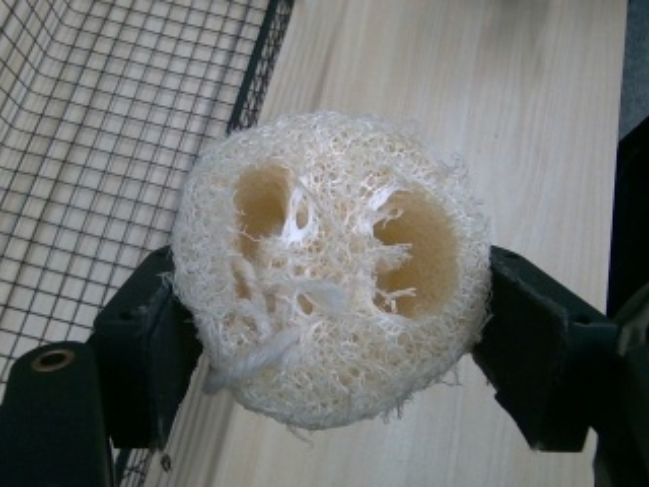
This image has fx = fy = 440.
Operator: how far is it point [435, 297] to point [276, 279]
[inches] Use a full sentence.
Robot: Point [435, 297] and point [276, 279] sit about 1.2 inches from each other.
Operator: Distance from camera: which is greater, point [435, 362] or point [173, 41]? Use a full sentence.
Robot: Between point [435, 362] and point [173, 41], the one lying at greater depth is point [173, 41].
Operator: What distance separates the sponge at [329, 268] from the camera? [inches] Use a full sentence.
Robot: From the viewpoint of this photo, the sponge at [329, 268] is 3.1 inches away.
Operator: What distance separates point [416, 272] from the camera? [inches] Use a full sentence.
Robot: The camera sees point [416, 272] at a depth of 3.5 inches.
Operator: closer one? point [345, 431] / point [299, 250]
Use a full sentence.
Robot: Comparing how far point [345, 431] and point [299, 250] are from the camera, the nearer is point [299, 250].
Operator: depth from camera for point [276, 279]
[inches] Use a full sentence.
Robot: The camera depth at point [276, 279] is 3.1 inches.
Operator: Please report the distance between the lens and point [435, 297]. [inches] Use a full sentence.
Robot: The distance from the camera to point [435, 297] comes out to 3.3 inches.
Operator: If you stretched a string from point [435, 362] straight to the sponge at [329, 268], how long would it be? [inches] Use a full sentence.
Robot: From point [435, 362] to the sponge at [329, 268] it is 1.0 inches.
